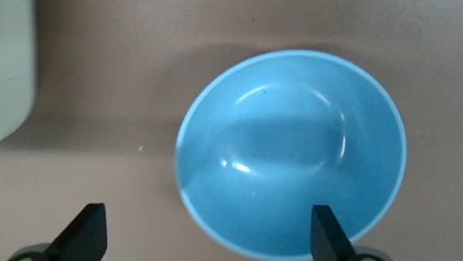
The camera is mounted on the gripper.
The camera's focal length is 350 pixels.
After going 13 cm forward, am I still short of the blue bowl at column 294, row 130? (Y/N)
N
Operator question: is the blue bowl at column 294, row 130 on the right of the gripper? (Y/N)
Y
